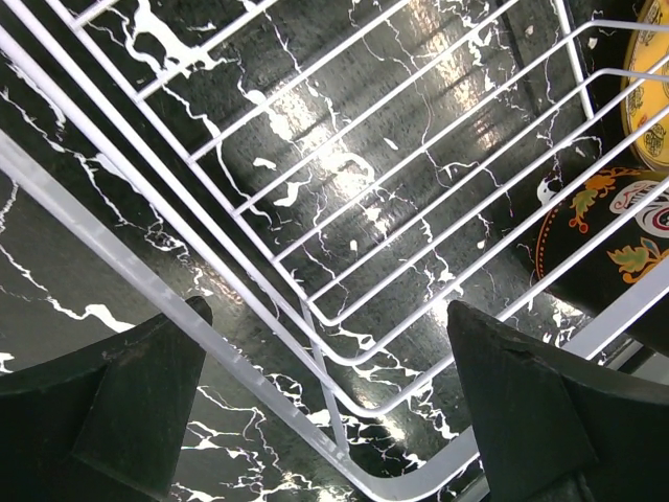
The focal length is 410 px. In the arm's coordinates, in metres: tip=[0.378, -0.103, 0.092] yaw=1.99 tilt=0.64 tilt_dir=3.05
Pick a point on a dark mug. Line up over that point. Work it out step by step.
Dark mug: pixel (628, 255)
Where the gripper would land: (284, 249)
Error right in the image ≈ 0.178 m
Error up in the image ≈ -0.001 m
Image right, in the arm's axes = (cos(yaw), sin(yaw)) = (cos(1.99), sin(1.99)) = (-0.407, 0.913)
Image up, in the arm's axes = (-sin(yaw), cos(yaw)) = (-0.913, -0.407)
Move = error right × image right + error up × image up = 0.178 × (-0.407, 0.913) + (-0.001) × (-0.913, -0.407) = (-0.072, 0.163) m
Target = tip + move = (0.378, -0.103) + (-0.072, 0.163) = (0.306, 0.060) m
Length of the move = √((-0.072)² + 0.163²) = 0.178 m
Lined up already (within 0.02 m)? 0.178 ≥ 0.02, so no
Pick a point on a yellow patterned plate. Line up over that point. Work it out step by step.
Yellow patterned plate: pixel (649, 46)
Where the gripper would land: (284, 249)
Error right in the image ≈ 0.231 m
Error up in the image ≈ 0.113 m
Image right, in the arm's axes = (cos(yaw), sin(yaw)) = (cos(1.99), sin(1.99)) = (-0.407, 0.913)
Image up, in the arm's axes = (-sin(yaw), cos(yaw)) = (-0.913, -0.407)
Move = error right × image right + error up × image up = 0.231 × (-0.407, 0.913) + 0.113 × (-0.913, -0.407) = (-0.197, 0.165) m
Target = tip + move = (0.378, -0.103) + (-0.197, 0.165) = (0.181, 0.062) m
Length of the move = √((-0.197)² + 0.165²) = 0.257 m
Lined up already (within 0.02 m)? 0.257 ≥ 0.02, so no
